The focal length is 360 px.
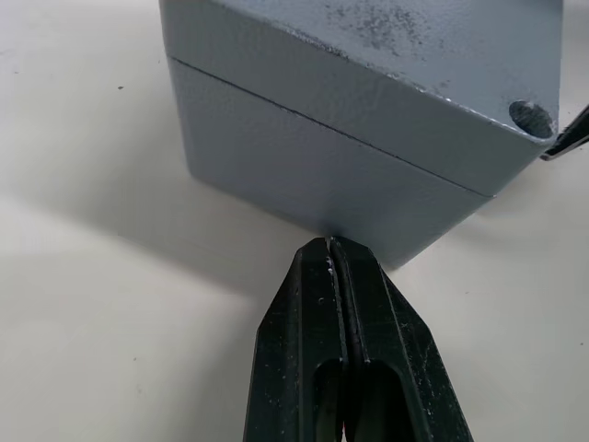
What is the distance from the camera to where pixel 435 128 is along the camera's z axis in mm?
62

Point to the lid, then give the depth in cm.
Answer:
(405, 64), 5.9 cm

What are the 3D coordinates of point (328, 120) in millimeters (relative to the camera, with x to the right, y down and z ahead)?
(7, -19, 69)

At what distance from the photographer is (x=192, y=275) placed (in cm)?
10.3

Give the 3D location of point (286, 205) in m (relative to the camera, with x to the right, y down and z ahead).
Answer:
(-0.002, -0.004, 0.096)

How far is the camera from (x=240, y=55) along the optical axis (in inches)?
2.57

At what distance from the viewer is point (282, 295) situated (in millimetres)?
71

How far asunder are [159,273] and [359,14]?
0.08m

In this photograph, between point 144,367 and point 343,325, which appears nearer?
point 343,325

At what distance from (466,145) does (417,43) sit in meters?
0.02

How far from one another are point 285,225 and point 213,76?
48 millimetres

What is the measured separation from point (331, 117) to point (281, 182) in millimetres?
24

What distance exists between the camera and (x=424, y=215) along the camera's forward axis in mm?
79

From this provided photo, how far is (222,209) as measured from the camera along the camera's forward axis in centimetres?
11.1

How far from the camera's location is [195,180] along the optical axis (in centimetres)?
11.3

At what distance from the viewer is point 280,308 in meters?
0.07

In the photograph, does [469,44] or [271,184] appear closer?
[469,44]
